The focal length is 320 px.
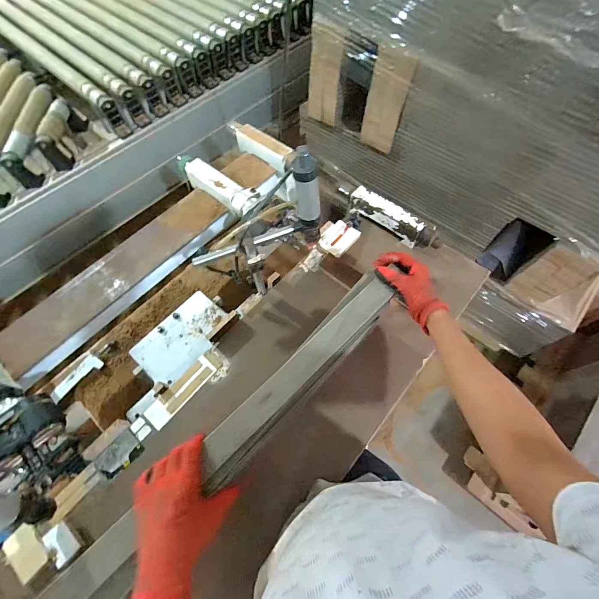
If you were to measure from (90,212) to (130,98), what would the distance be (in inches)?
16.77

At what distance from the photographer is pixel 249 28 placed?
4.313 feet

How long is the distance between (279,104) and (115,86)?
2.588 ft

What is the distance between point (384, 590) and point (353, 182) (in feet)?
4.447

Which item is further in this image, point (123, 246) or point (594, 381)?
point (594, 381)

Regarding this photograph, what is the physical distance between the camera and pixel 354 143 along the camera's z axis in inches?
48.72

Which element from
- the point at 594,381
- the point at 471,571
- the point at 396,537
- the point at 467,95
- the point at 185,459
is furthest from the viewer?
the point at 594,381

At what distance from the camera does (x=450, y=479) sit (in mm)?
1293

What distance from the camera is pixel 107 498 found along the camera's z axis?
1.955 ft

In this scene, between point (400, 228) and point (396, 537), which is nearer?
point (396, 537)

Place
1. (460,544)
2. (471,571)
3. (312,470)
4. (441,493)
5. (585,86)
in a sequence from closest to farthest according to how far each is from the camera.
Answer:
(471,571) < (460,544) < (312,470) < (585,86) < (441,493)

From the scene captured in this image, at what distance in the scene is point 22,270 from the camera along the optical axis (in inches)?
44.31

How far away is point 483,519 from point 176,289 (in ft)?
4.585

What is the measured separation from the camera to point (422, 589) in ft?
0.759

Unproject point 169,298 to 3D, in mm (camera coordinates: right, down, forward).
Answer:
(-437, -2, 1083)

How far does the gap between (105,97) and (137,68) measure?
187mm

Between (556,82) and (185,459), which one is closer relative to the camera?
(185,459)

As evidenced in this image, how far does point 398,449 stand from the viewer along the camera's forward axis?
1369 millimetres

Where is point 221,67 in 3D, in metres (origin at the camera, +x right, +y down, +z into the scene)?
(-0.311, -0.931, 1.289)

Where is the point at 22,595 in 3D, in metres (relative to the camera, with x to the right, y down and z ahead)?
(-0.451, 0.483, 0.526)

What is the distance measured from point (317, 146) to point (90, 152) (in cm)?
83.8

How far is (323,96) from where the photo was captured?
118.3cm

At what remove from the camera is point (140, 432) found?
63.9 centimetres
